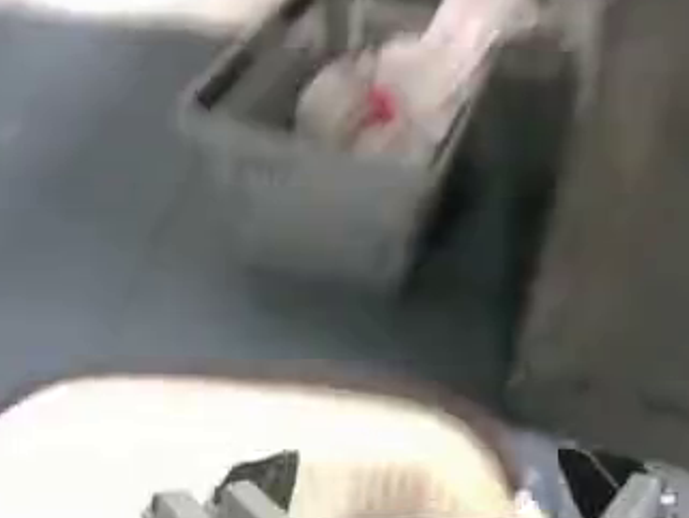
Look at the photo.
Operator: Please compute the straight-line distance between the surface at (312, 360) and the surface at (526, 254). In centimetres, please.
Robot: 26.6 centimetres
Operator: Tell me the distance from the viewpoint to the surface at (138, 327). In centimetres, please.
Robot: 69.6 centimetres
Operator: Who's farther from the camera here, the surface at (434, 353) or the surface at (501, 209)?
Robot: The surface at (501, 209)
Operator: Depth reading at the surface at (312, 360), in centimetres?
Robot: 65.1 centimetres
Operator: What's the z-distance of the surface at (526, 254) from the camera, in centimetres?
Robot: 75.2 centimetres
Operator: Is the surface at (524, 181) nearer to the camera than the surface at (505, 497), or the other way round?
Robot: The surface at (505, 497)
